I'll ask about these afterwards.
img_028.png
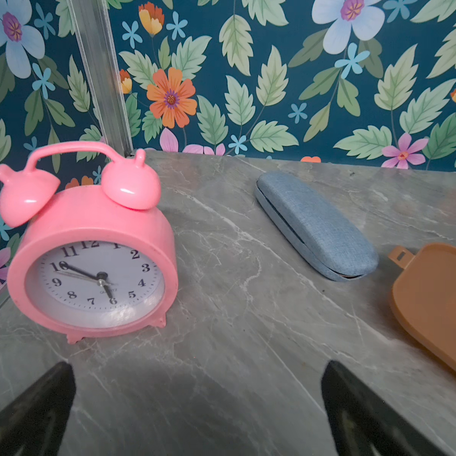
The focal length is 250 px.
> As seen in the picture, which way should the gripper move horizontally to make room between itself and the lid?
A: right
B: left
B
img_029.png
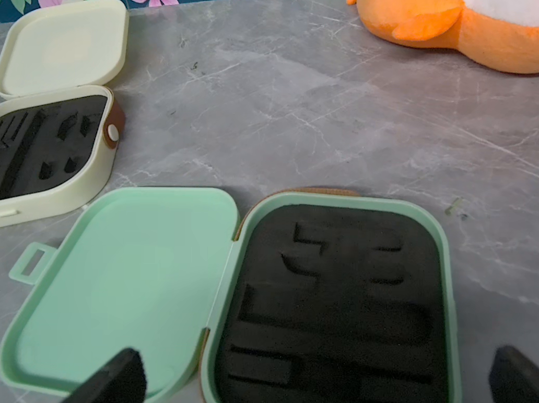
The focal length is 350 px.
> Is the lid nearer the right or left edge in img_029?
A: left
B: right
A
